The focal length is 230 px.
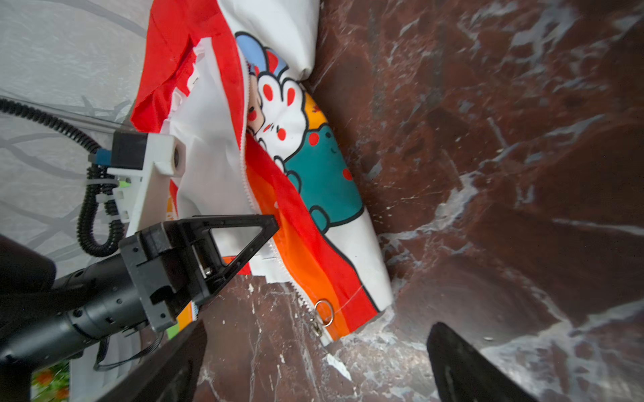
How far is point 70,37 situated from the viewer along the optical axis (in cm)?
47.7

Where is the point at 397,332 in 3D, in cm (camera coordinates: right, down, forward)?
(6.3, 9.2, 17.0)

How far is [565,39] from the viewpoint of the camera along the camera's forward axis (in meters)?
0.120

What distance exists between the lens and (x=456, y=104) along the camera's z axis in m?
0.150

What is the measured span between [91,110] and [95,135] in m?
0.075

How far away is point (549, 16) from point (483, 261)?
0.434 feet

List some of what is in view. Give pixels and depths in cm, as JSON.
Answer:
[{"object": "cartoon panel", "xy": [314, 166], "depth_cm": 18.2}]

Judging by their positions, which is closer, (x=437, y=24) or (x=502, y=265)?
(x=502, y=265)

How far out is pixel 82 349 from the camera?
17.1cm

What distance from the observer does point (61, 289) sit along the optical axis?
0.163 meters

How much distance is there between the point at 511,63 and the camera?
13.3 cm

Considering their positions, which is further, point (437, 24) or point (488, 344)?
point (437, 24)

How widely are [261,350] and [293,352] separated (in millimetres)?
55

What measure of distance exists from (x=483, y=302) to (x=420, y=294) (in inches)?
1.41

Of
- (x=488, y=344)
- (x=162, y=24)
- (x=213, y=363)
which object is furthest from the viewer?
(x=162, y=24)

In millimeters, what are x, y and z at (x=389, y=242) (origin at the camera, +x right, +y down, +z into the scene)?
(58, 29, 175)

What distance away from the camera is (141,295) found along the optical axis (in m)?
0.149

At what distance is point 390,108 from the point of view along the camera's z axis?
17.7cm
